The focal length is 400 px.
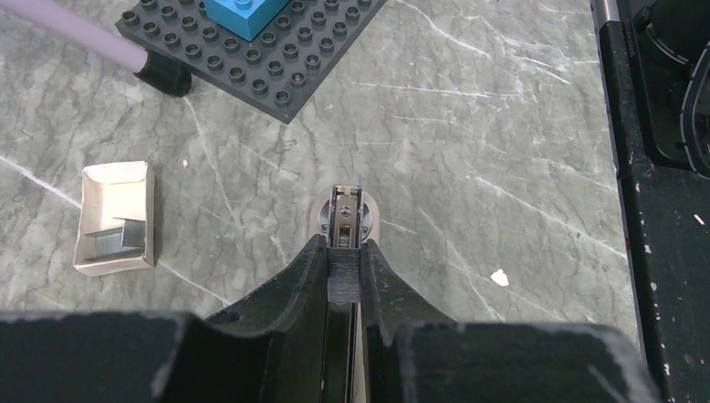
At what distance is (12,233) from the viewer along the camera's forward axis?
20.0 cm

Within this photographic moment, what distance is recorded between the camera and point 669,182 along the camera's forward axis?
9.12 inches

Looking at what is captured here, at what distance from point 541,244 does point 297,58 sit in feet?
0.59

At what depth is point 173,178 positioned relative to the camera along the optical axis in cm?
21.6

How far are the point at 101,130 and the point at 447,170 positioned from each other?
199mm

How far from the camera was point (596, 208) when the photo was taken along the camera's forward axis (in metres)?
0.22

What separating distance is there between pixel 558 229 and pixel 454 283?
0.228ft

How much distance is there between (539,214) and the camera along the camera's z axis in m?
0.22

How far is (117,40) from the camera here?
201mm

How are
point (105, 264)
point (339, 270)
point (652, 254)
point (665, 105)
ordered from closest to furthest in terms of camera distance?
point (339, 270), point (105, 264), point (652, 254), point (665, 105)

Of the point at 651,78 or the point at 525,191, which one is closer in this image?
the point at 525,191

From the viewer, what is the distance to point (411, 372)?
33 mm

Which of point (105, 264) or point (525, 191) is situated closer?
point (105, 264)

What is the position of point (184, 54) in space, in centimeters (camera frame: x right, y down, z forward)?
(-10.3, -8.9, 23.8)

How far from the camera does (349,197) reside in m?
0.19

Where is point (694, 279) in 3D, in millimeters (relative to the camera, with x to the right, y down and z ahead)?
(185, 42, 209)

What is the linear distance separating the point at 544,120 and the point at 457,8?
104 millimetres

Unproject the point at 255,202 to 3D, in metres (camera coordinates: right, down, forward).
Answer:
(-0.053, 0.000, 0.214)

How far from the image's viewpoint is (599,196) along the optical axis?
0.745ft

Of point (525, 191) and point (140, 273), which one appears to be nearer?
point (140, 273)

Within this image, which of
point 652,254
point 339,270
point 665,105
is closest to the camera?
point 339,270

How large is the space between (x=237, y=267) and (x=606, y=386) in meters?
0.19

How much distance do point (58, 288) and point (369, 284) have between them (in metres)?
0.17
